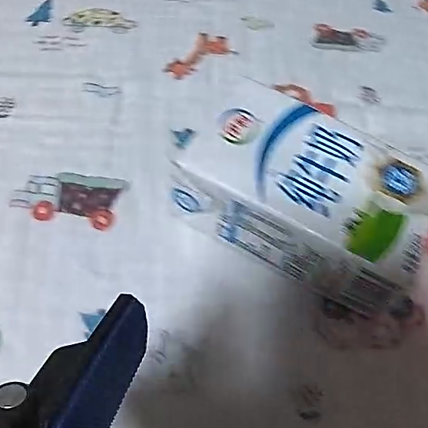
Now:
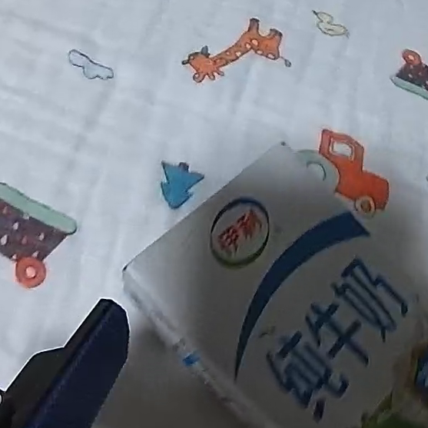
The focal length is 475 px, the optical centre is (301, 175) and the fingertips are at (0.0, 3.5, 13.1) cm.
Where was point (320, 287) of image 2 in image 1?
[299, 144]
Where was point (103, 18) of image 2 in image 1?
[99, 60]
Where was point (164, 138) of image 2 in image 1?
[169, 117]
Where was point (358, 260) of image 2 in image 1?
[318, 126]
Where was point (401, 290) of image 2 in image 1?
[355, 138]
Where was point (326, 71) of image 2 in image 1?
[265, 52]
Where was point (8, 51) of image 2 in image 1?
[37, 96]
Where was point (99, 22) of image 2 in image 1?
[97, 63]
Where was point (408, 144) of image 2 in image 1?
[339, 80]
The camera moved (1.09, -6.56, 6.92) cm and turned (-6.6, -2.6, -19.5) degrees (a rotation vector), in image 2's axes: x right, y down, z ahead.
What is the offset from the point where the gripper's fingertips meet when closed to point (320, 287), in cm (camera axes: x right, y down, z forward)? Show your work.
In image 1: (299, 144)
Lens distortion: small
With the camera's turn undone = (299, 144) rotated by (6.6, 2.6, 19.5) degrees = (340, 94)
Disparity in y = 94 − 287 = -193 px
Pixels from centre = 94 − 175 = -81 px
Depth = (focal length × move down − pixels from centre × move ahead) ÷ disparity = (475 × (-6.56) − (-81) × 6.92) ÷ (-193) = (-3116 − (-560.52)) ÷ (-193) = -2555.48 ÷ (-193) = 13.2 cm
Right of the camera = (x − centre x) × depth ÷ focal length = (320 − 301) × 13.2 ÷ 475 = 0.5 cm
Down from the camera = (y − centre y) × depth ÷ focal length = (287 − 175) × 13.2 ÷ 475 = 3.1 cm
From the fingertips = (right, down, depth) − fingertips = (0.5, 3.1, 13.2) − (0.0, 3.5, 13.1) = (0.5, -0.4, 0.1) cm
Between the fingers? yes
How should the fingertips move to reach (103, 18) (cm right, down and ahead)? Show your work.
In image 1: (99, 60)
Lens distortion: too large to triangulate
Estimated depth ≈ 18.7 cm
Right of the camera ≈ -8.7 cm
Down from the camera ≈ -6.9 cm
From the fingertips = (right, down, depth) − fingertips = (-8.7, -6.9, 18.7) − (0.0, 3.5, 13.1) = (-8.7, -10.4, 5.6) cm
Between the fingers? no
